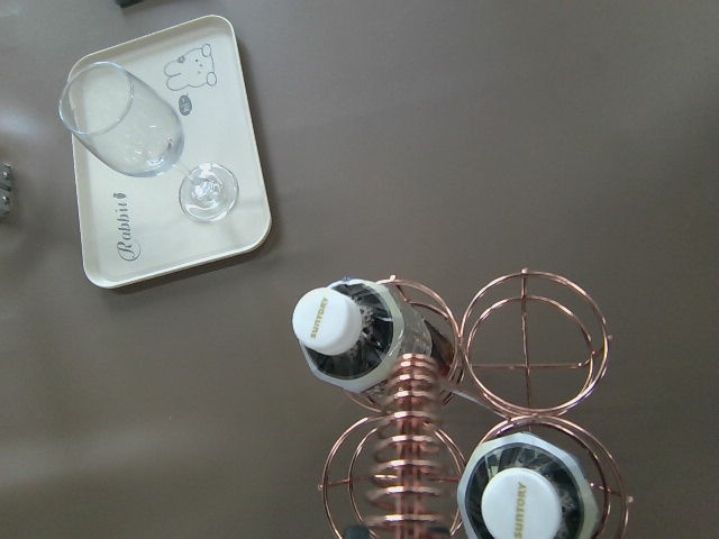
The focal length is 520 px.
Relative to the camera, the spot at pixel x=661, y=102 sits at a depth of fifty-one centimetres.
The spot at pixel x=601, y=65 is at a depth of fifty-three centimetres.
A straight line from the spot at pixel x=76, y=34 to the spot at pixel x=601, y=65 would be sixty-three centimetres long.
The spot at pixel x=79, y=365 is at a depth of fifty-eight centimetres.
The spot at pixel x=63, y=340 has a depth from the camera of fifty-nine centimetres.
